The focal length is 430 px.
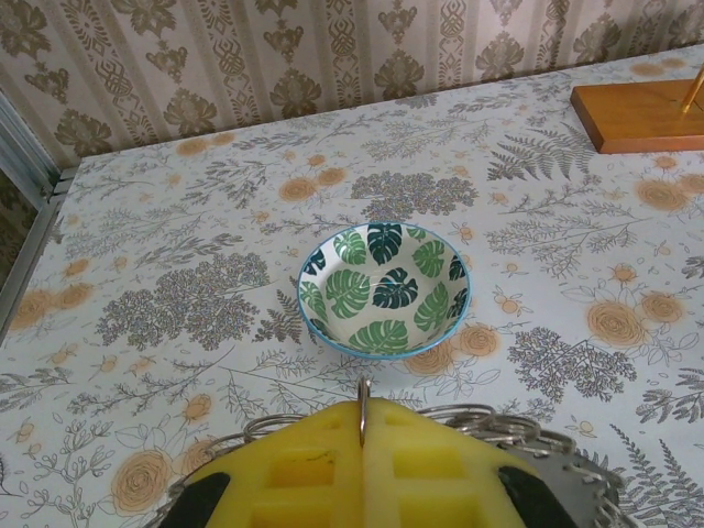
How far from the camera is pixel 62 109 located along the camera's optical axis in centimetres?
53.2

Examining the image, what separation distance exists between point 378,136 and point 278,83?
0.154m

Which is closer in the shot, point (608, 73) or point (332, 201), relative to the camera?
point (332, 201)

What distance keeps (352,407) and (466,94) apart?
0.573 meters

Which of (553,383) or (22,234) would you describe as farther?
(22,234)

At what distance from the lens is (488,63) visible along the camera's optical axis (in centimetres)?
58.5

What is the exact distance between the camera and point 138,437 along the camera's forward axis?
305mm

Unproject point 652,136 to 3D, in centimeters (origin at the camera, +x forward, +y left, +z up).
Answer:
(44.8, -31.4, 13.5)

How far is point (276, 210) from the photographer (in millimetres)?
454

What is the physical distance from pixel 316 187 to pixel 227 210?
0.327 feet

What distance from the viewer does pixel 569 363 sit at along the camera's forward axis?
0.309m

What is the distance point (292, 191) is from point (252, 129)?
0.154 m

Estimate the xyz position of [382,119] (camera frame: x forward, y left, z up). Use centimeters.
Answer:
(55.3, -3.4, 18.8)

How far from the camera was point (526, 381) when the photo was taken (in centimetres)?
30.4

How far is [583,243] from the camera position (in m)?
0.383

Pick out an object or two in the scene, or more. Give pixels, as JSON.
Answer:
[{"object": "keyring", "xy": [517, 435]}]

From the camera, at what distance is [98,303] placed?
392 mm

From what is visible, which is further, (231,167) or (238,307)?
(231,167)
